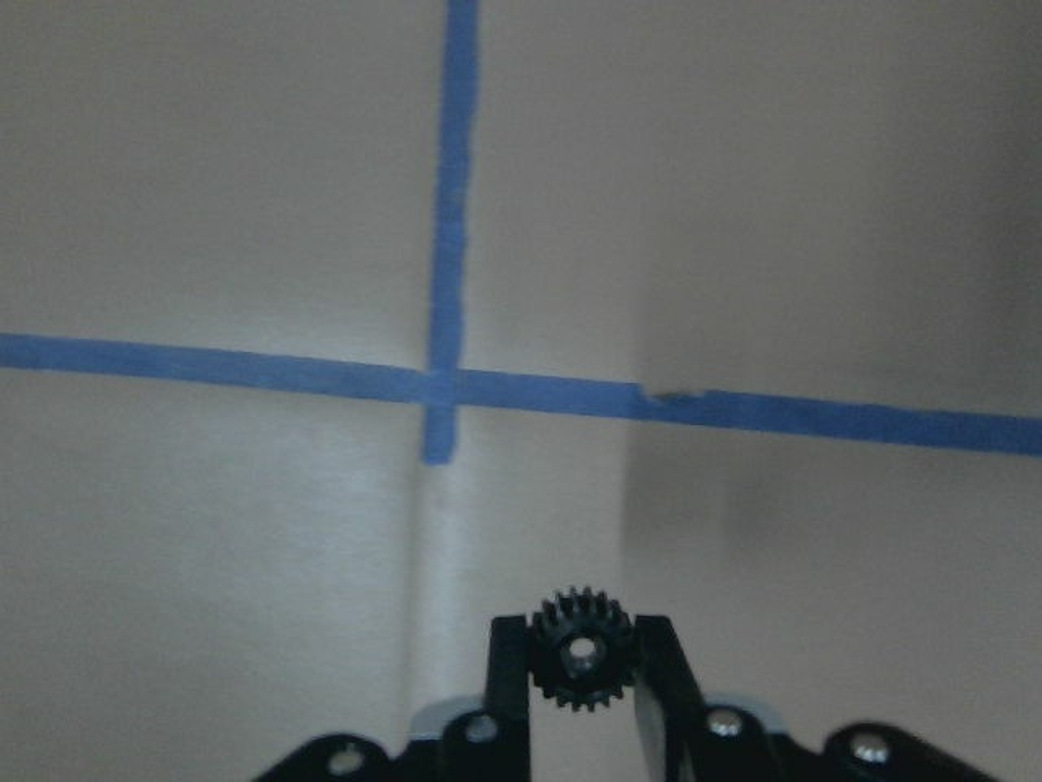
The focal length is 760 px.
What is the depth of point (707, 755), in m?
0.106
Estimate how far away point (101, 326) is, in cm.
22.1
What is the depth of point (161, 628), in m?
0.226
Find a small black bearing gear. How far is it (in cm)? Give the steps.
Position in the image: (580, 636)
Endpoints: (583, 590), (583, 704)
Apparent size = 704 - 590 = 114 px
Physical size ≈ 2.1 cm
Distance from the camera = focal length × physical size / apparent size = 760 × 2.1 / 114 = 14.0 cm
